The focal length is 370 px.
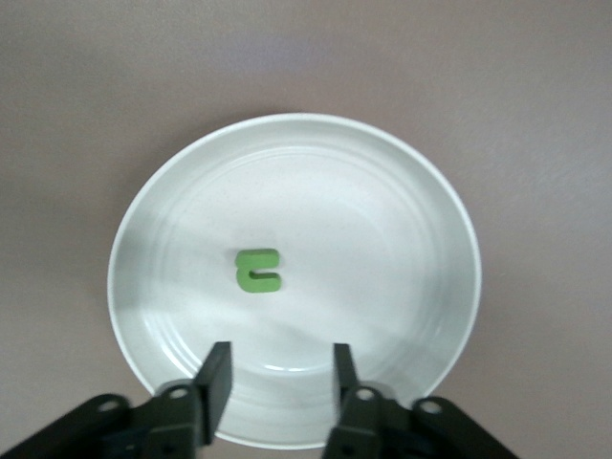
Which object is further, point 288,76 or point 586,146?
point 586,146

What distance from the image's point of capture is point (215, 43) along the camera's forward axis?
0.591 ft

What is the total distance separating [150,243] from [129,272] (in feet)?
0.06

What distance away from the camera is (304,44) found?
0.601 ft

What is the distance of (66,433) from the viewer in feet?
0.32

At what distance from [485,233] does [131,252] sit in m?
0.20

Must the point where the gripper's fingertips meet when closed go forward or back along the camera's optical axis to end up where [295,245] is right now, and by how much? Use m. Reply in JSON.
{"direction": "forward", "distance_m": 0.046}

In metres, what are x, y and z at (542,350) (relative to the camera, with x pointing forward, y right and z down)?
(0.250, 0.160, 0.081)

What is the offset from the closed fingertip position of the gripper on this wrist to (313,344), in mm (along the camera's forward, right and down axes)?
(67, 14, 11)

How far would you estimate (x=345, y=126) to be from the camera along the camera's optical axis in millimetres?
174

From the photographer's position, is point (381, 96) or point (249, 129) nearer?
point (249, 129)

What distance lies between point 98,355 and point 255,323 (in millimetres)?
100

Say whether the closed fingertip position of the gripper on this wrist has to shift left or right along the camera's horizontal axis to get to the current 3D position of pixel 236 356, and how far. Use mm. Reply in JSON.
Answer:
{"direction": "left", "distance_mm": 34}

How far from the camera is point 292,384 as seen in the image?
0.24m

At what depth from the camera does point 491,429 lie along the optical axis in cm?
26.6

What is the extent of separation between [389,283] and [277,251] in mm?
69

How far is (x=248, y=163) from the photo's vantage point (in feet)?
0.62

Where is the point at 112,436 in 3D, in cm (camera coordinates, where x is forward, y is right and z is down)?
(10.1, -5.4, 5.7)

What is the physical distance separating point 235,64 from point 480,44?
126mm

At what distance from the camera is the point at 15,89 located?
0.18 m

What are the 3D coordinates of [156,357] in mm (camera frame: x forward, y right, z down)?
(215, -89, 74)

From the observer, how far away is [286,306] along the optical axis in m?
0.22

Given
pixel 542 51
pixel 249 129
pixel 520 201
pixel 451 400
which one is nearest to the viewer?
pixel 249 129

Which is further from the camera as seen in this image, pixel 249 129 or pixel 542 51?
pixel 542 51

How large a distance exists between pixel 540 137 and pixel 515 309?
0.11m

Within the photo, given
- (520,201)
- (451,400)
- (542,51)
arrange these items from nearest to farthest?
(542,51)
(520,201)
(451,400)

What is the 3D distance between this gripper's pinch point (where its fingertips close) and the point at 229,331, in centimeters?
7.1
